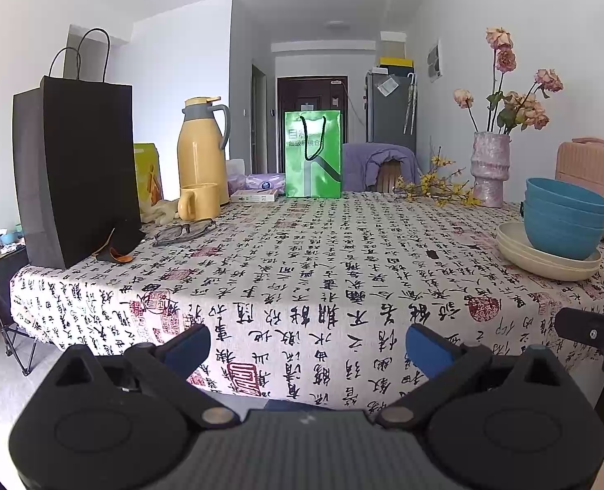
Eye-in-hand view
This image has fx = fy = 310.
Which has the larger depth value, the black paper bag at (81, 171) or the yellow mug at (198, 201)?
The yellow mug is more distant.
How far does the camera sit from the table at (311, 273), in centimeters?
The camera is 38.1cm from the table at (311, 273).
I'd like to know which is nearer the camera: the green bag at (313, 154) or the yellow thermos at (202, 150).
The yellow thermos is closer to the camera.
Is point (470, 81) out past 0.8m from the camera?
Yep.
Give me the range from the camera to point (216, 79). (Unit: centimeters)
Depth: 275.4cm.
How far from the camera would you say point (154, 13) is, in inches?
Roughly 99.4in.
